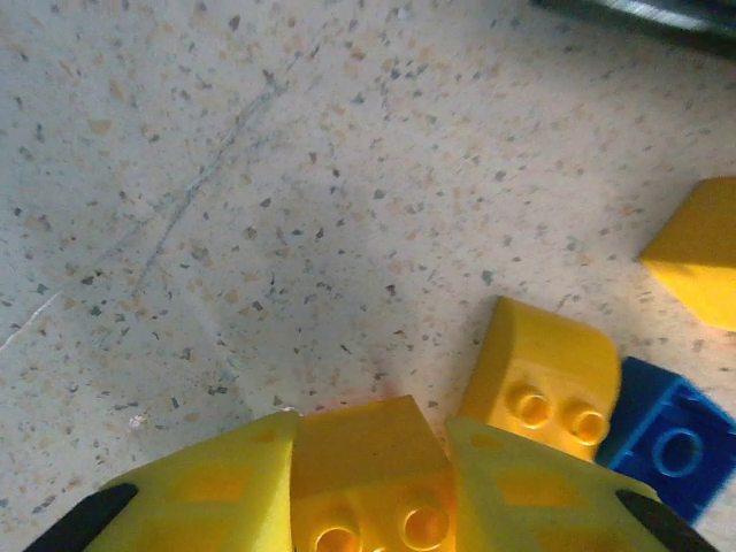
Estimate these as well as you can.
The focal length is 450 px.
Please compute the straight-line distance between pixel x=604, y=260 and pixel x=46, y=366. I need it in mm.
158 mm.

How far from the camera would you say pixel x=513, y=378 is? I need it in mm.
112 mm.

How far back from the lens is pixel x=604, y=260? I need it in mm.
132 mm.

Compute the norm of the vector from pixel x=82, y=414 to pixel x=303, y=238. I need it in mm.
76 mm.

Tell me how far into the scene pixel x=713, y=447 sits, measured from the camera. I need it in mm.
117 mm.

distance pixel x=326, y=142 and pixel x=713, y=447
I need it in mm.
130 mm.

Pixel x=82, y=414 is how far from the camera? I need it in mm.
119 mm.

